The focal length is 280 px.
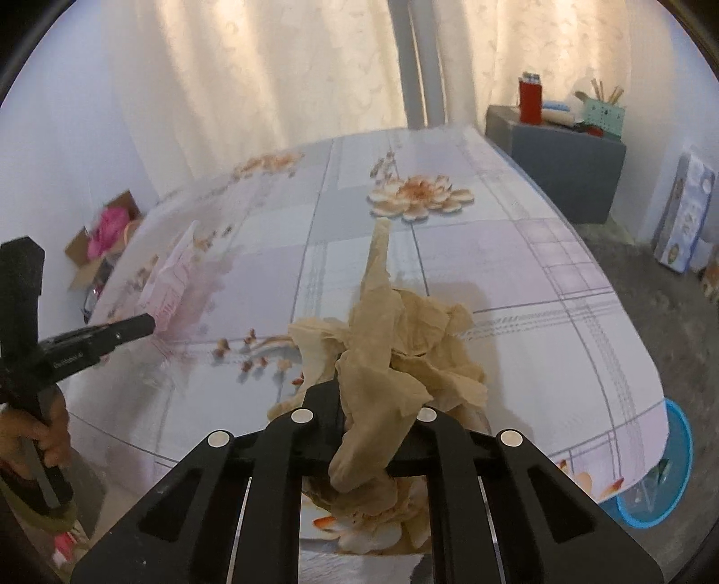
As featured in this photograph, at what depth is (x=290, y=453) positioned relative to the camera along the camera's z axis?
63 mm

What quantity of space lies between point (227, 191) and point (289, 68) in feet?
2.207

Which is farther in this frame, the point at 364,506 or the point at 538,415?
the point at 538,415

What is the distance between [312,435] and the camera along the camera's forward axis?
2.95 inches

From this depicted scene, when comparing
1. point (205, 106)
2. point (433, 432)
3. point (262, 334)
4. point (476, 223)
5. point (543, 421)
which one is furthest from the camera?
point (205, 106)

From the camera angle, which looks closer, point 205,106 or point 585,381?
point 585,381

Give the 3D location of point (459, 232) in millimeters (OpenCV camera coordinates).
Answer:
(77, -52, 220)

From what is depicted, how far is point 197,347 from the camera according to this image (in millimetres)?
182

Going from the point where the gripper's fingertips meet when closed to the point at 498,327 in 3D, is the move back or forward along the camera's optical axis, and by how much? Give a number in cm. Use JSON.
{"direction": "forward", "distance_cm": 2.7}

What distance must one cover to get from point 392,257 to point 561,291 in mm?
132

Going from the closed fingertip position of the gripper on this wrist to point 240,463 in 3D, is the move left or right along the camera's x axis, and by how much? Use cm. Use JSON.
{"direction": "left", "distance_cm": 3.8}

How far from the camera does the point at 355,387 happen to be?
0.265 feet

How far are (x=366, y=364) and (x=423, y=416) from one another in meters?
0.025

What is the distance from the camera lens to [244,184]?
376mm

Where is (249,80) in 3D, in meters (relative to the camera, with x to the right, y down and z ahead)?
(-0.419, -0.764, 0.692)

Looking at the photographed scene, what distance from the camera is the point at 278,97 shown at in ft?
2.481

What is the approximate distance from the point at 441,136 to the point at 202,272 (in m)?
0.383

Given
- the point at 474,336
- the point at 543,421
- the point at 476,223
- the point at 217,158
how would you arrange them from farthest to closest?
the point at 217,158 → the point at 476,223 → the point at 474,336 → the point at 543,421

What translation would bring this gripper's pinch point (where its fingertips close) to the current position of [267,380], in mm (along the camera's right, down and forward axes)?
(-63, 16, 28)

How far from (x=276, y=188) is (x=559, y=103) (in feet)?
3.407

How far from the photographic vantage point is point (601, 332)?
134 mm

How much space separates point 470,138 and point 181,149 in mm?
1139

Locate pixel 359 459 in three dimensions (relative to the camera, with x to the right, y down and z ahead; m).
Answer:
(-0.002, 0.045, 0.065)

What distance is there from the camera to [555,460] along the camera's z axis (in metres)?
0.096

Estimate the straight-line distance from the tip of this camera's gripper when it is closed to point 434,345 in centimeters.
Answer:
3.5

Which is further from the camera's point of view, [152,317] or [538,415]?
[152,317]

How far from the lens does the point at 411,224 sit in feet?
0.775
